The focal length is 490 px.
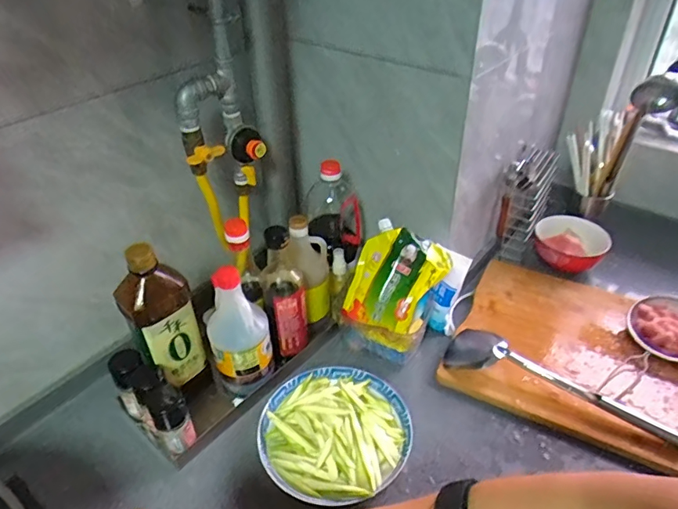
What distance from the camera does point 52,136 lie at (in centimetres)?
61.4

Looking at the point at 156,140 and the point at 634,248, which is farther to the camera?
the point at 634,248

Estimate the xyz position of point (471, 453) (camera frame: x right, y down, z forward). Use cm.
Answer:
(19.0, 28.4, 70.7)

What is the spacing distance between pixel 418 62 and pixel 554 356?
0.501 meters

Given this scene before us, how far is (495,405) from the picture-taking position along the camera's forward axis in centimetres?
73.5

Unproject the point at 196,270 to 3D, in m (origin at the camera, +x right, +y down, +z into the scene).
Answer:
(-0.251, 0.028, 0.869)

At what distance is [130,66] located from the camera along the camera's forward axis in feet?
2.192

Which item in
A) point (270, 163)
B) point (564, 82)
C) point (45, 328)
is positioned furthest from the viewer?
point (564, 82)

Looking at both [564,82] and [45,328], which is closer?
[45,328]

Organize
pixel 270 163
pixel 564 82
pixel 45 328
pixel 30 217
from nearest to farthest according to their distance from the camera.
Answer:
pixel 30 217, pixel 45 328, pixel 270 163, pixel 564 82

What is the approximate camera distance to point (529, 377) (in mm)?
746

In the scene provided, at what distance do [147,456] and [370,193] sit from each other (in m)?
0.543

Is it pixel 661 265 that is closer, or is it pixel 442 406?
pixel 442 406

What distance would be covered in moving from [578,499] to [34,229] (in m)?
0.664

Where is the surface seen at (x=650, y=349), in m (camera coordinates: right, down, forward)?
(0.489, 0.149, 0.777)

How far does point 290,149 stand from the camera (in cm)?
92.4

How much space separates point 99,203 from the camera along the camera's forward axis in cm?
69.2

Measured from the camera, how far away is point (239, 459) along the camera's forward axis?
68.9 cm

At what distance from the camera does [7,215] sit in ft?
1.994

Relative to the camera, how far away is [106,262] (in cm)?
73.3

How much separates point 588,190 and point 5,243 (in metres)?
0.989

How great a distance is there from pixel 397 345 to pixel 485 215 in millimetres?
329

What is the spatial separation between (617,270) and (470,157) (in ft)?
1.749
